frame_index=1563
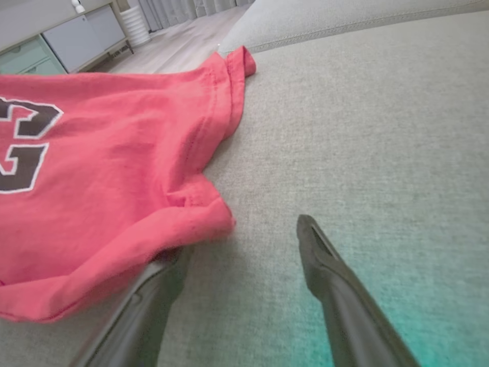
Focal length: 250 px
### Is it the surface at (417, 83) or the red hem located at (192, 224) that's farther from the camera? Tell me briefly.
The surface at (417, 83).

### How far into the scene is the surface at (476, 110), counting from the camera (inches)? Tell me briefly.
Depth: 5.5 inches.

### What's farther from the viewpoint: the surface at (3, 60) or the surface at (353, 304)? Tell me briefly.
Farther: the surface at (3, 60)

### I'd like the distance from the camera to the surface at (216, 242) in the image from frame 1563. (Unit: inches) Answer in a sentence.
I'd estimate 5.0 inches.

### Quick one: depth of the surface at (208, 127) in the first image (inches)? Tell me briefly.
About 6.7 inches from the camera.

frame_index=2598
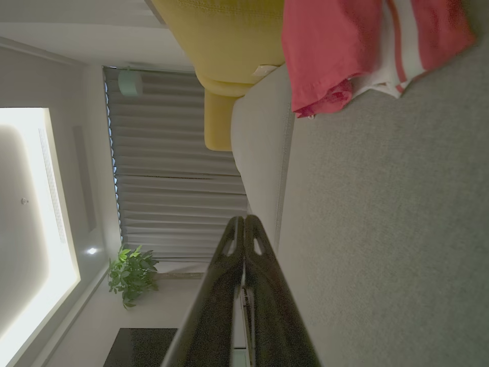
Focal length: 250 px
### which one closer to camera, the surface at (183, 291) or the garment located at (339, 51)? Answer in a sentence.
The garment located at (339, 51) is in front.

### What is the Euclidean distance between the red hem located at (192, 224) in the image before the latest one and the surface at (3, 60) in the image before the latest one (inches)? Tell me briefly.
Estimated: 93.5 inches.

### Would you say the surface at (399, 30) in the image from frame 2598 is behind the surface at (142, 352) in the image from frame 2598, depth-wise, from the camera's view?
no

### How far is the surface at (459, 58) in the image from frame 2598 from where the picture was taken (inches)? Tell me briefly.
5.1 inches, roughly.

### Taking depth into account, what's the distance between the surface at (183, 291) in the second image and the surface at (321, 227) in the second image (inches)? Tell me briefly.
Looks like 148.4 inches.

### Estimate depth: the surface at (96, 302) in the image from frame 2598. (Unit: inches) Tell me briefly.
Depth: 127.8 inches.

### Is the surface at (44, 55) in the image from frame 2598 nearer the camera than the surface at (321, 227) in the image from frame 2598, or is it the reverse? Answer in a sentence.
The closer one is the surface at (321, 227) in the image from frame 2598.

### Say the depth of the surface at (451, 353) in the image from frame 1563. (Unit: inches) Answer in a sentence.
I'd say 3.0 inches.

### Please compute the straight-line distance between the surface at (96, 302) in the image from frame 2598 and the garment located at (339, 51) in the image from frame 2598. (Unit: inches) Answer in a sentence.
The distance is about 161.0 inches.

